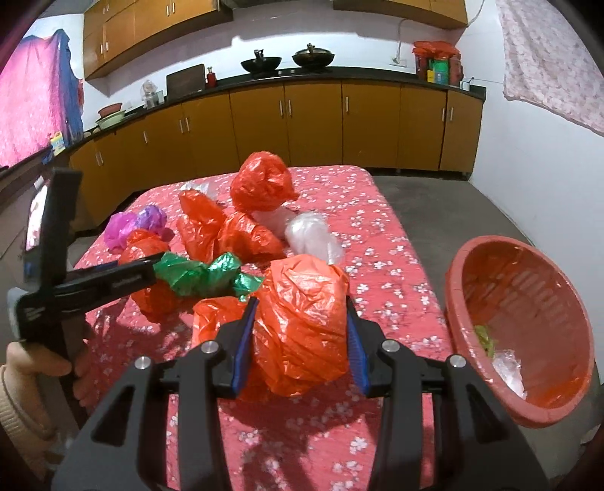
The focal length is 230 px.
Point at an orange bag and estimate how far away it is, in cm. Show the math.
Location: (261, 186)
Opposite edges: (230, 194), (289, 171)
Size in the image = sqrt((289 - 230)^2 + (194 - 171)^2) = 63 px
Actual size ≈ 7.0 cm
Distance = focal length * actual size / size in the image = 230 * 7.0 / 63 = 25.6 cm
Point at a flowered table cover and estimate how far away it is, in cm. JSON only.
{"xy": [315, 440], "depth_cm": 11.2}
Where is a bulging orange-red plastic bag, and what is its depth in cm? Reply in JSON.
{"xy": [301, 314], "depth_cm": 9.9}
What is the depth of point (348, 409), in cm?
12.9
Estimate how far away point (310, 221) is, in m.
0.221
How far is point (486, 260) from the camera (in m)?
0.264
